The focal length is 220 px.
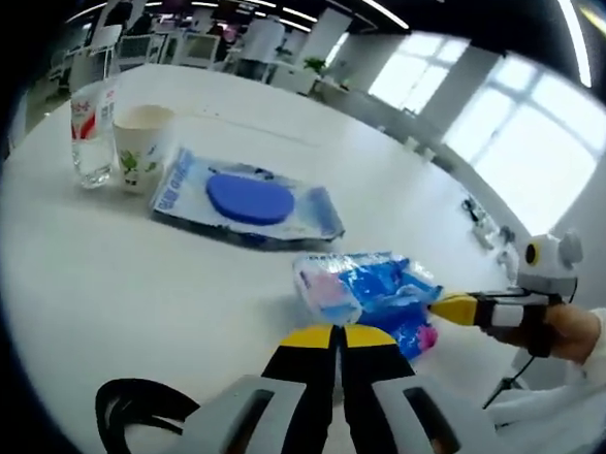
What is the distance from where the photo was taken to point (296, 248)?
238 mm

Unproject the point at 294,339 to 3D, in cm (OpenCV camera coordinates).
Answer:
(-0.5, 5.1, 9.0)

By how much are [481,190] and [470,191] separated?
14.4 cm

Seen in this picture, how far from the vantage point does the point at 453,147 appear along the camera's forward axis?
81.27 inches

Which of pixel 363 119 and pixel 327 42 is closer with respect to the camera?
pixel 363 119

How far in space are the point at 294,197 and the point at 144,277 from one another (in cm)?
20.5

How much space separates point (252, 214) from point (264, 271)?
0.064 metres

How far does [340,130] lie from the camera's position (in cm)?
68.0

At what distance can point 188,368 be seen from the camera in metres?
0.113

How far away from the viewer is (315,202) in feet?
0.943

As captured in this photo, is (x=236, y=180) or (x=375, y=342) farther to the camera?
(x=236, y=180)

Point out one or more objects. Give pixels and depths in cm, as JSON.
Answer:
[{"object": "blue snack bag", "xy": [364, 292], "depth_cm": 16.0}]

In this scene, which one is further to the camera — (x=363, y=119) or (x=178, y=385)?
(x=363, y=119)

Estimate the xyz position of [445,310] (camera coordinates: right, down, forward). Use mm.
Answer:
(133, 80, 165)

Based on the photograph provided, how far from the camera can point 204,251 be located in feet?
0.616

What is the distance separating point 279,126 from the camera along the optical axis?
0.481 metres

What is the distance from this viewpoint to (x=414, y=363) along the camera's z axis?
0.179 meters

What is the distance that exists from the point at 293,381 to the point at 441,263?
1.281 feet
